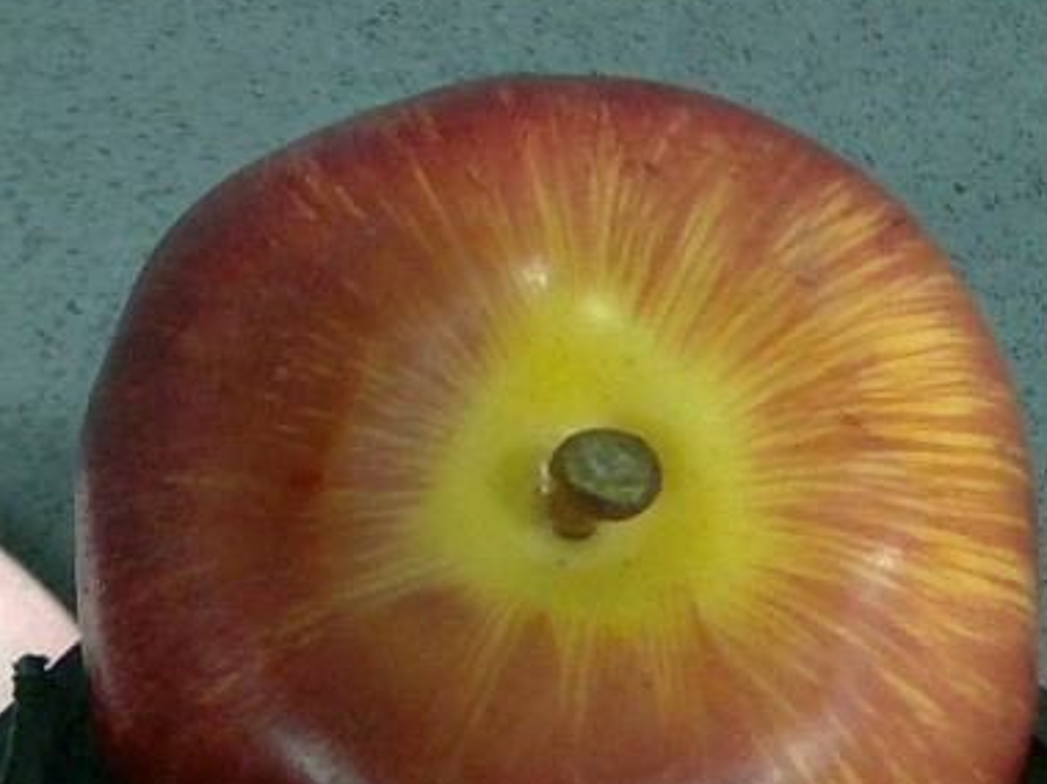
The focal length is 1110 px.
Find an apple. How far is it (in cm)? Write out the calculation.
Position in the image: (559, 600)
Edge pixels: (78, 581), (1034, 581)
Size in the image = 1034 − 78 = 956 px
Actual size ≈ 6.8 cm
Depth = focal length × actual size ÷ size in the image = 1110 × 6.8 ÷ 956 = 7.9 cm
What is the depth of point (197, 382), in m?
0.08
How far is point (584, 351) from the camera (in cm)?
7.6
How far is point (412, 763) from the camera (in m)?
0.07
